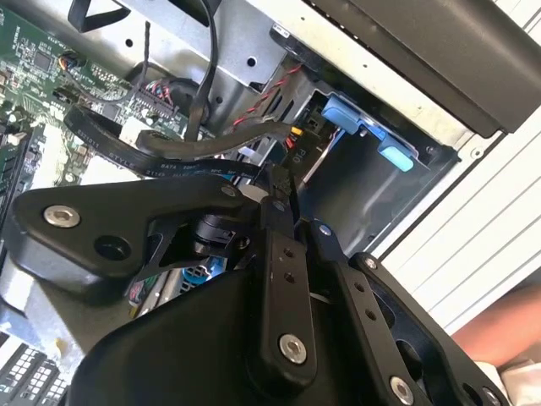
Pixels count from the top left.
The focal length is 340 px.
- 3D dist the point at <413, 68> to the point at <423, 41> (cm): 0.9
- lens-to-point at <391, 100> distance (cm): 12.7
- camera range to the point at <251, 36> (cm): 18.0
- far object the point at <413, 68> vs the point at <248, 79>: point at <248, 79>
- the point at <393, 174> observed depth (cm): 18.8
